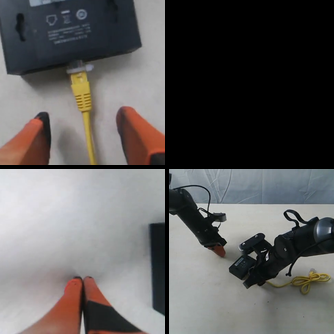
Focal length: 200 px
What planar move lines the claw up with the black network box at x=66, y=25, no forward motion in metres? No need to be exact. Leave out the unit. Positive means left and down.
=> 0.01, -0.06
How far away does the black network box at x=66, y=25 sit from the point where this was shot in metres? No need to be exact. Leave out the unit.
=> 0.11
